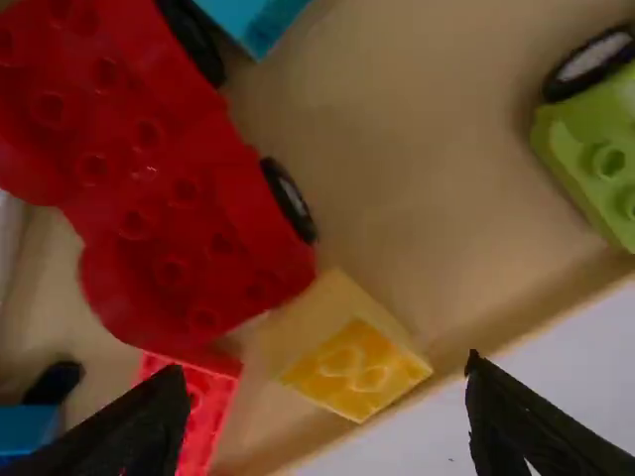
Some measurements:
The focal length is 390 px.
distance from camera to the surface at [172, 23]: 9 centimetres.
estimated depth of the yellow block at [346, 363]: 11 centimetres.
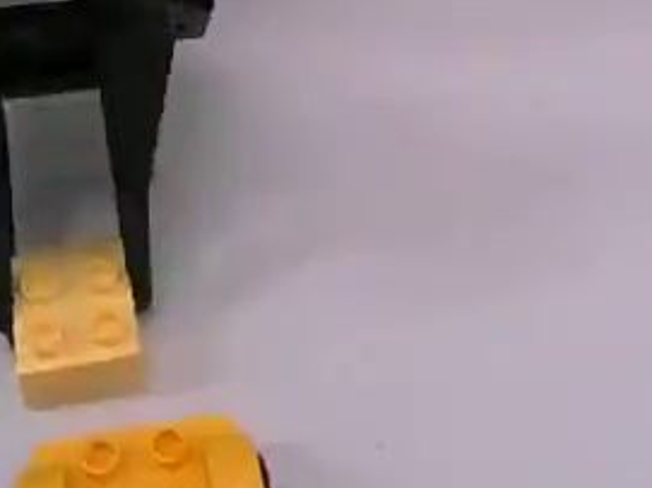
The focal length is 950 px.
distance from camera to the surface at [241, 229]: 30 centimetres.
estimated depth of the surface at [232, 457]: 22 centimetres.
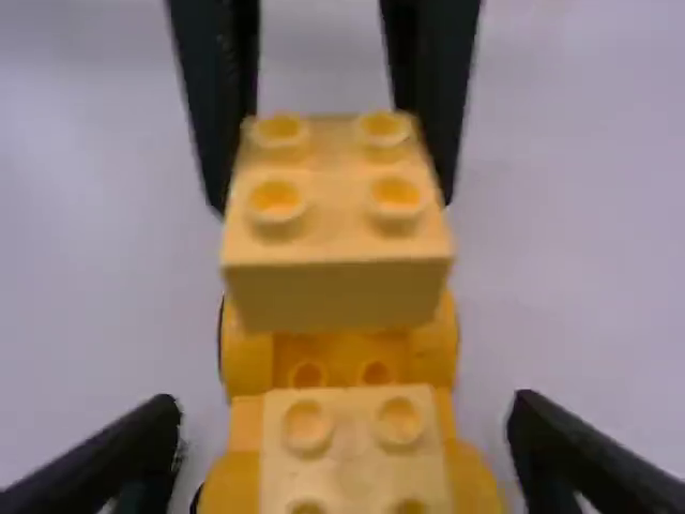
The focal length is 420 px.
distance from camera to the car at [247, 358]: 8 centimetres.
estimated depth of the yellow block at [337, 295]: 6 centimetres.
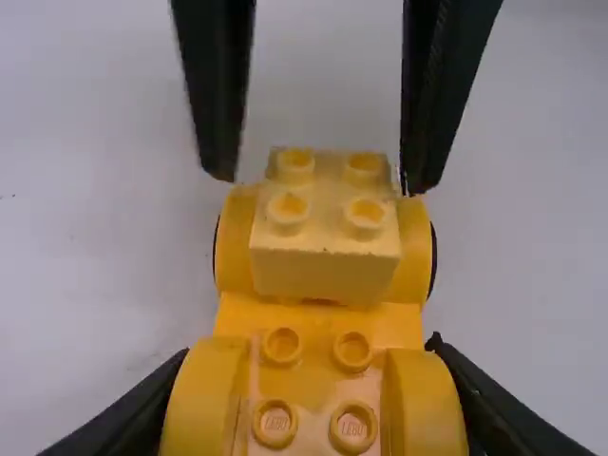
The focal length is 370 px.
distance from camera to the yellow chassis at [318, 322]: 9 centimetres.
estimated depth of the pale yellow block at [329, 271]: 8 centimetres.
